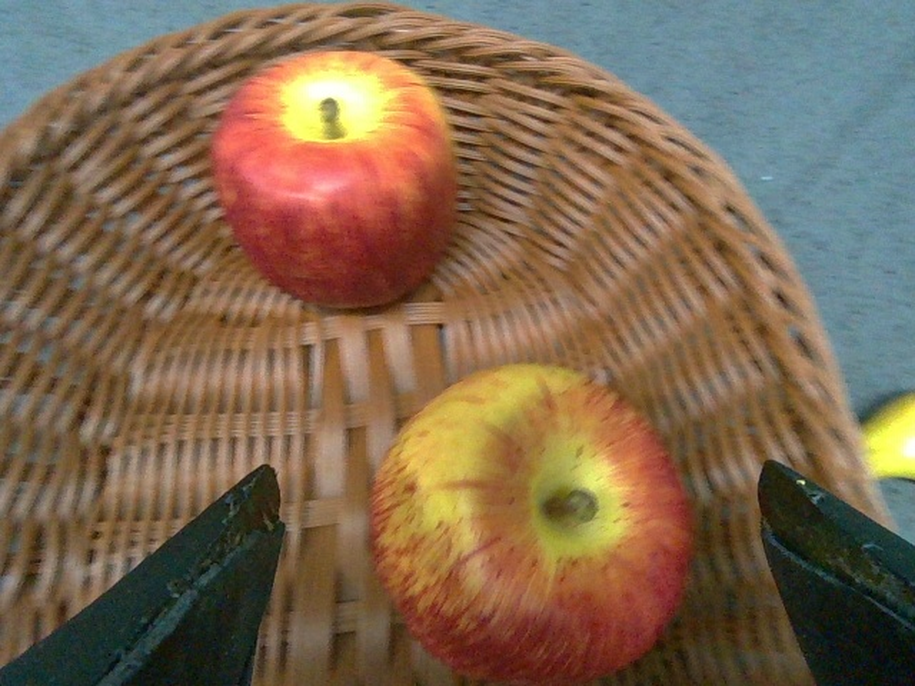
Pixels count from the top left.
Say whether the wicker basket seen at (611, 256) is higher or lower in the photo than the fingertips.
higher
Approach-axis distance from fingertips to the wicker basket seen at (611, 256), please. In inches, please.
4.3 inches
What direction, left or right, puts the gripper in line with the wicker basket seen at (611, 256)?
right
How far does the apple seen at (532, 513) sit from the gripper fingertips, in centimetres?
1.6 centimetres
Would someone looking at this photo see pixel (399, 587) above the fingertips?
no
